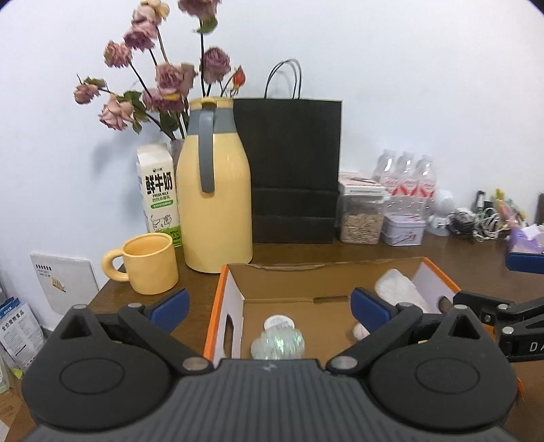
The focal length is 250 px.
> Am I right that the spot at (458, 311) is closer to the camera than the spot at (319, 27), or not? Return a boolean.
true
> Could you estimate how far the spot at (177, 29) is from the camera in centimetres? Just the number.
50.1
> does the camera sit more than 20 centimeters from the spot at (446, 295)
Return a boolean.
true
> If I'm looking through this camera, how far away is the spot at (419, 176) in centimetres? Just the number.
62.5
> Tell me the distance from the viewpoint to the spot at (357, 248). Answer in centimetres. Just the number.
57.3
> How much distance separates the camera from the spot at (67, 115) in centimetres? Just the number.
57.6
> How far is the spot at (446, 295) to the spot at (67, 115) in centimetres? Just the number.
108.3
